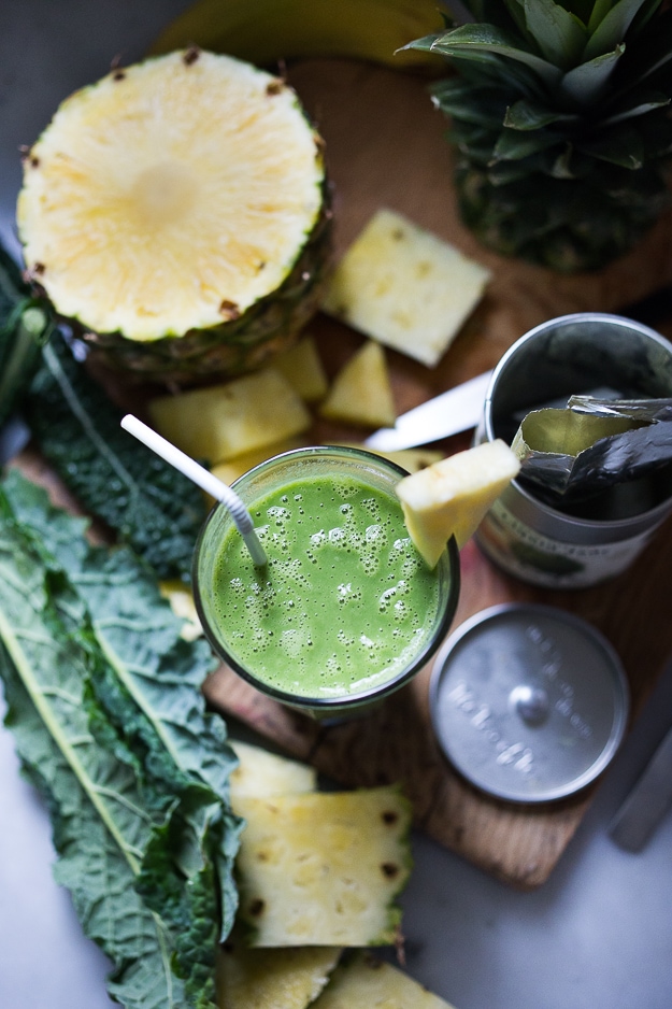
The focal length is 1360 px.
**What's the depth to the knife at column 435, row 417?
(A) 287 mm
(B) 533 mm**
B

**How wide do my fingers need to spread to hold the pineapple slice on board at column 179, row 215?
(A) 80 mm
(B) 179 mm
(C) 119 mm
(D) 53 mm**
C

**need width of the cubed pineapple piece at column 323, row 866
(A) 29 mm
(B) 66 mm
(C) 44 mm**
B

